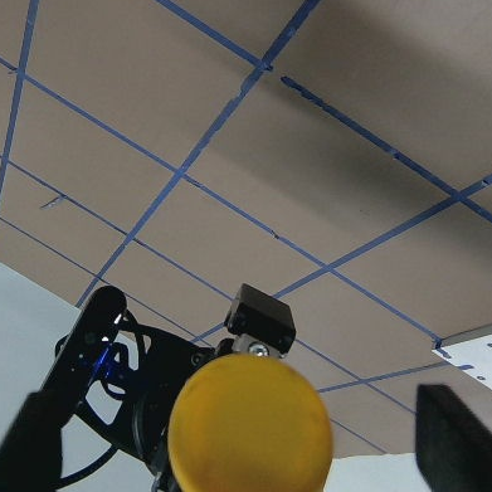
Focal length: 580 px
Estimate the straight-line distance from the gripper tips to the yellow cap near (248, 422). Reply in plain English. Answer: The yellow cap near (248, 422) lies roughly 31 mm from the fingertips.
